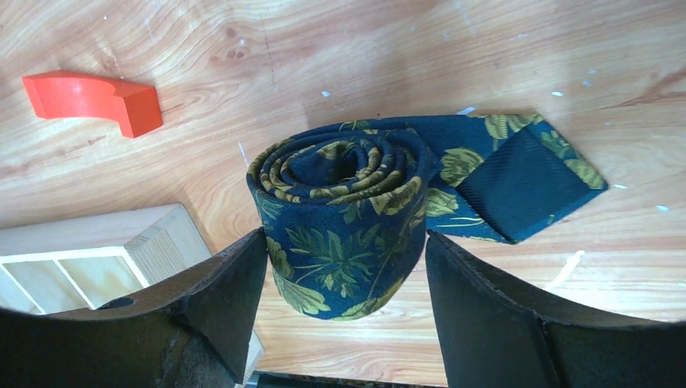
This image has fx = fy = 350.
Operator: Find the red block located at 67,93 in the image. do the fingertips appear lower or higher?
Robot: lower
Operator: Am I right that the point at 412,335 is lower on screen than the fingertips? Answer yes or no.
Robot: yes
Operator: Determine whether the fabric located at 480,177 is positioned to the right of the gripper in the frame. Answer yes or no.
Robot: yes
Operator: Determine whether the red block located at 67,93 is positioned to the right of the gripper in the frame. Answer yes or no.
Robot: no
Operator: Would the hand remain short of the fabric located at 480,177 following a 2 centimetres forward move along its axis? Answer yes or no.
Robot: yes
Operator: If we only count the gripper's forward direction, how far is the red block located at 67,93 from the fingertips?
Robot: around 0.102 metres
